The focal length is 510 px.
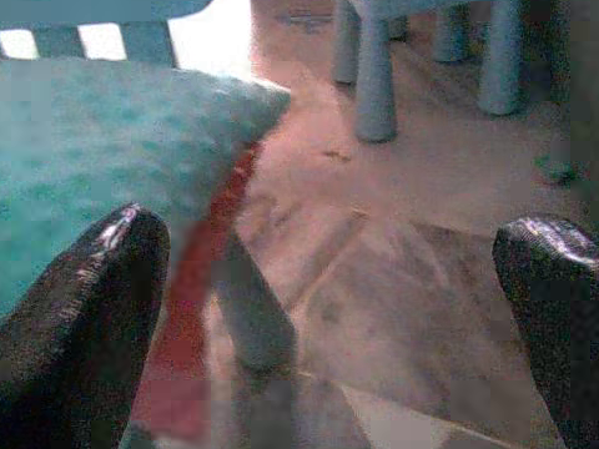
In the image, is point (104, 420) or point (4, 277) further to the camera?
point (4, 277)

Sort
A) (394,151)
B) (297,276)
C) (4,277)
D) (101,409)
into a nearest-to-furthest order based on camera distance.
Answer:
(101,409) < (4,277) < (297,276) < (394,151)

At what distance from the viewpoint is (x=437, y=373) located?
2.202 feet

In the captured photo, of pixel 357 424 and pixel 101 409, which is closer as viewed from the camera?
pixel 101 409

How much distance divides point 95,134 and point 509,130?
2.898ft

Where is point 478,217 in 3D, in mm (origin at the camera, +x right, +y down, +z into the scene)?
(294, -12, 844)

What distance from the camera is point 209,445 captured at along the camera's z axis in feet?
2.103

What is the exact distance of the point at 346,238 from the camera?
0.858 meters

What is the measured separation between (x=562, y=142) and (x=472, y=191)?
0.210m

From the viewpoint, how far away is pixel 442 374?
26.39 inches

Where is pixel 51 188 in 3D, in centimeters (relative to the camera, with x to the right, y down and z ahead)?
(-12.2, -1.8, 24.9)

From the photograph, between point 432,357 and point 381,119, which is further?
point 381,119

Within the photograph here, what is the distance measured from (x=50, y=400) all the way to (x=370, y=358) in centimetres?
67.1

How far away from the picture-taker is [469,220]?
843 mm

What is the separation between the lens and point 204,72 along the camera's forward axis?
36.2cm

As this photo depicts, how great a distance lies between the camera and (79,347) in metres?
0.065

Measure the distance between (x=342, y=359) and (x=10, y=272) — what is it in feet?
1.736

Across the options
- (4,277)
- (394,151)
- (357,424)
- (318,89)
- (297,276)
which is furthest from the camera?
(318,89)

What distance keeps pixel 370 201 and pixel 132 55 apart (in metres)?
0.560

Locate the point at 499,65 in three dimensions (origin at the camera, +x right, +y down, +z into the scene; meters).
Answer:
(0.383, -0.305, 0.966)

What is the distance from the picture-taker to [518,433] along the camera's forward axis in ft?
1.994

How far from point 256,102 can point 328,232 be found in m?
0.530

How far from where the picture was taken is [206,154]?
11.98 inches
